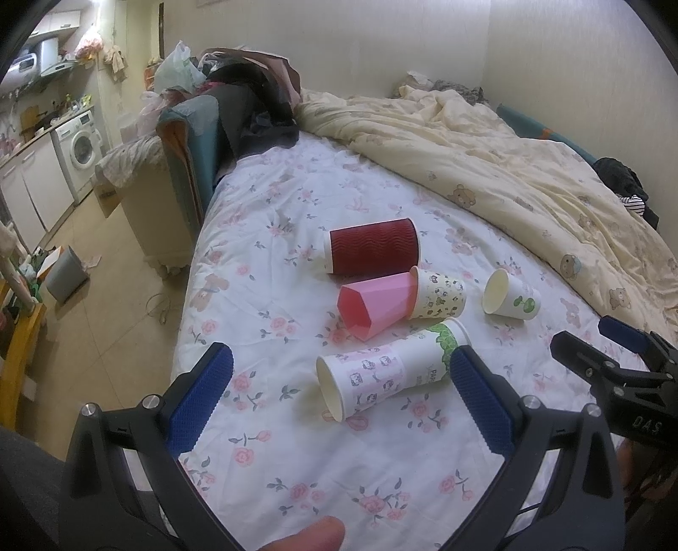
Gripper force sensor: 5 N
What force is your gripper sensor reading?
My gripper force sensor is reading 5 N.
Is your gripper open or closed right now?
My gripper is open, with a wide gap between its two blue-padded fingers.
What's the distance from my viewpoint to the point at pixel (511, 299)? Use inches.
12.3 inches.
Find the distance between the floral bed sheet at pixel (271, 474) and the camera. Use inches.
7.1 inches.
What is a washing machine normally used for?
Washing clothes.
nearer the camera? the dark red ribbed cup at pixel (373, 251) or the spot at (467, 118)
The dark red ribbed cup at pixel (373, 251).
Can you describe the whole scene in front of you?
I'm looking at a bed with a flowery white sheet, where several cups in white, pink and dark red are lying on their sides. A rumpled cream blanket covers the far right of the bed, and clothes and bags are piled up at the back. To the left is a tiled floor leading to a kitchen area with white cabinets and a front-loading appliance.
